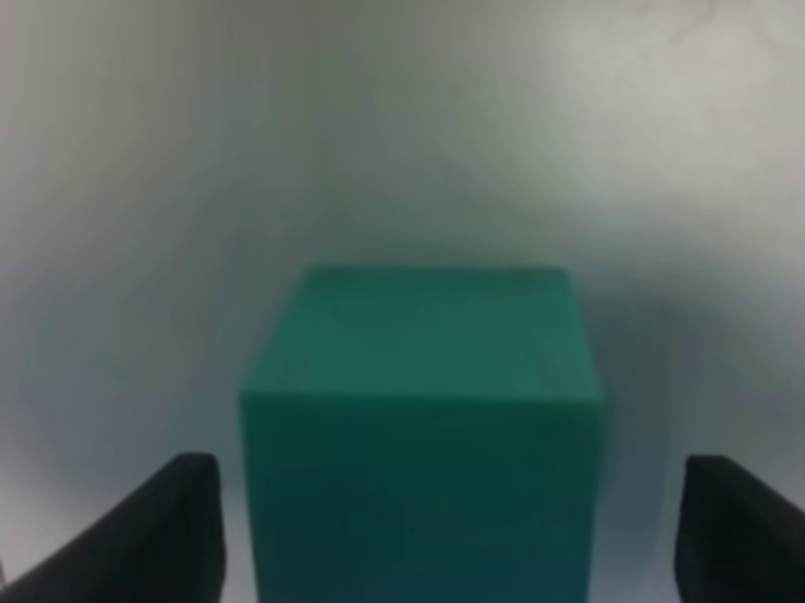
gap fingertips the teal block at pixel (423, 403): 3.2 cm.
